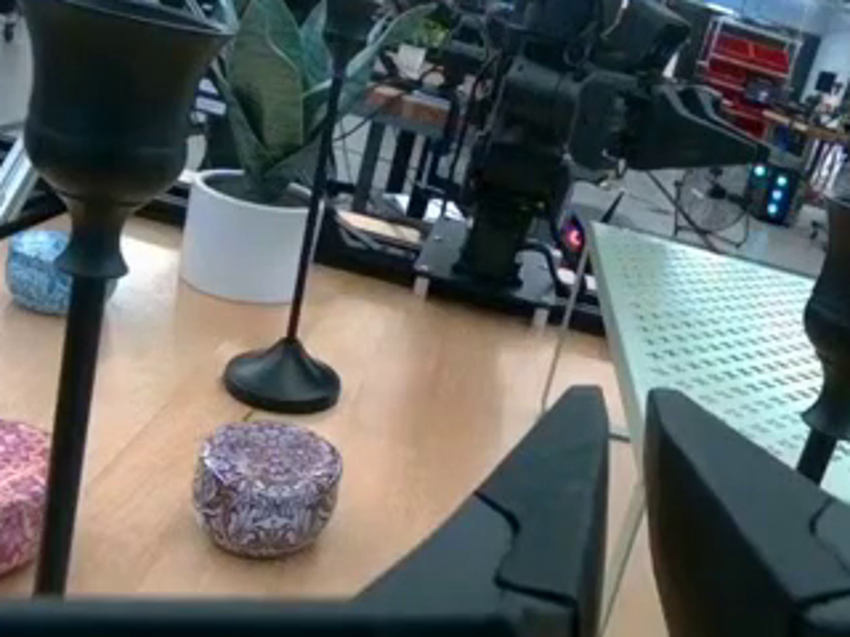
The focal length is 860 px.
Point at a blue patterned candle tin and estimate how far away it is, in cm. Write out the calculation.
Pixel: (38, 285)
Edge pixels: (38, 229), (38, 311)
Size in pixels = 311 - 229 = 82 px
Physical size ~ 5.1 cm
Distance = focal length * physical size / size in pixels = 860 * 5.1 / 82 = 53.5 cm
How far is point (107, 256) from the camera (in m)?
0.15
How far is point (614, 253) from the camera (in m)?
0.50
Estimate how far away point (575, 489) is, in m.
0.08
